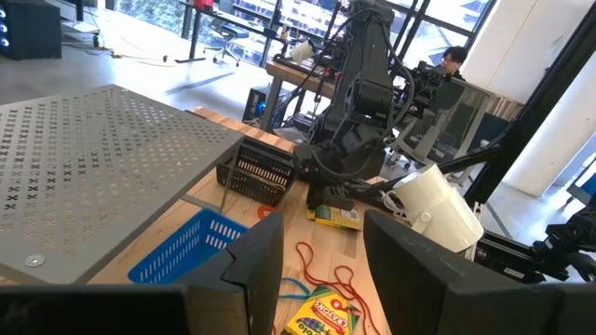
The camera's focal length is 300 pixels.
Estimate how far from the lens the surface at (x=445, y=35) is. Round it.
The camera sees the surface at (x=445, y=35) at a depth of 362cm.
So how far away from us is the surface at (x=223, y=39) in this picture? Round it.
Along the camera's viewing axis, the surface at (x=223, y=39) is 448cm out.
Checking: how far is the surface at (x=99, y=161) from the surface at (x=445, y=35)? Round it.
A straight line from the surface at (x=99, y=161) to the surface at (x=445, y=35) would be 418cm long.
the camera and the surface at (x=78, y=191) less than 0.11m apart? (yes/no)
No
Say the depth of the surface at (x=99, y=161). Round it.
The surface at (x=99, y=161) is at a depth of 30cm.
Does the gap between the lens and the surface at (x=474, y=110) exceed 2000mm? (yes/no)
Yes
